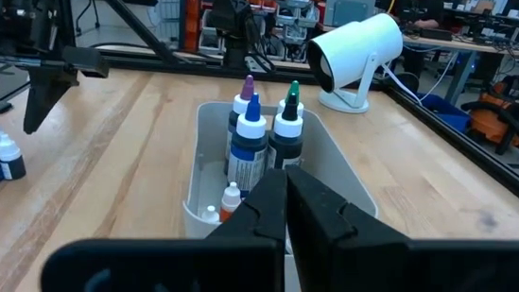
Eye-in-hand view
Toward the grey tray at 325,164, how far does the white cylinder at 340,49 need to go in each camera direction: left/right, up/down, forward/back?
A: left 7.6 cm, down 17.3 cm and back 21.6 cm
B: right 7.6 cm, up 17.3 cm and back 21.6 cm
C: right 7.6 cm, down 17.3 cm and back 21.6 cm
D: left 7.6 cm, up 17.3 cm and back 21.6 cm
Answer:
A
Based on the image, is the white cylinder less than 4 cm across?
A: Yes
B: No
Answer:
B
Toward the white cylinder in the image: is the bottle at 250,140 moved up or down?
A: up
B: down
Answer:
A
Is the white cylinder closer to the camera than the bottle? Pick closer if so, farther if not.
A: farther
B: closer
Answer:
A
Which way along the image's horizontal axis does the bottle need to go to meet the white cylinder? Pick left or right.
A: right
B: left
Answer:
A
